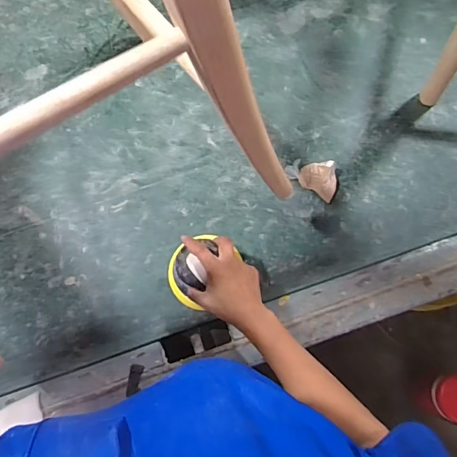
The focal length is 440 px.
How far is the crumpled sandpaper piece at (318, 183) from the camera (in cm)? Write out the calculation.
Opposite edges: (328, 160), (328, 203)
Physical span ≈ 7.2 cm
Apparent span = 203 - 160 = 43 px
Depth = focal length · physical span / apparent span = 440 · 7.2 / 43 = 73.7 cm
